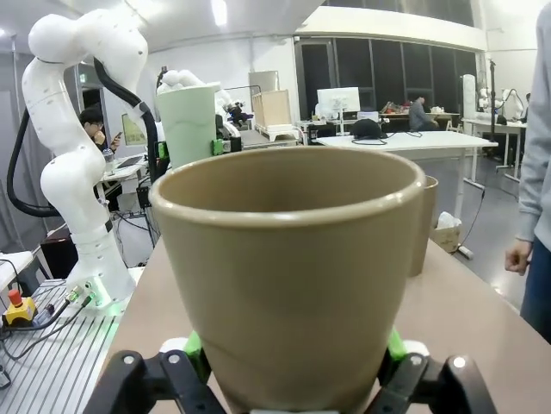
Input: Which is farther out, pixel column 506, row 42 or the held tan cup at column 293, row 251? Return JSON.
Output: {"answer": "pixel column 506, row 42"}
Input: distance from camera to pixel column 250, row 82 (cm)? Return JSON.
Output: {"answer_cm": 531.7}
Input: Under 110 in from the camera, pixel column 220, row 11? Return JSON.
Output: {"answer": false}
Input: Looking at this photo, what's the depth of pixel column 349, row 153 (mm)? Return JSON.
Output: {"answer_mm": 106}
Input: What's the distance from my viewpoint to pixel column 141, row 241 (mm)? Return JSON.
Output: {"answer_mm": 2358}
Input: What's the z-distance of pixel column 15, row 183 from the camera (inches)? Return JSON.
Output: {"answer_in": 116.6}
